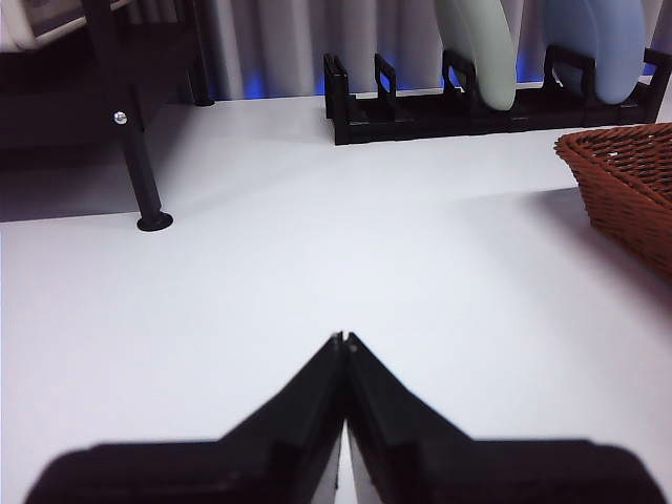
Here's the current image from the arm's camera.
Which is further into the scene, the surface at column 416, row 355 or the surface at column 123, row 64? The surface at column 123, row 64
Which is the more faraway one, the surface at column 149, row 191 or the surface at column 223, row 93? The surface at column 223, row 93
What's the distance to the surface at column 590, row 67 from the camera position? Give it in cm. About 56.2 centimetres
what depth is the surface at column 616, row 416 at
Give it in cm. About 23.6 centimetres
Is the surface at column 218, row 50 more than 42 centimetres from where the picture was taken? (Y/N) Y
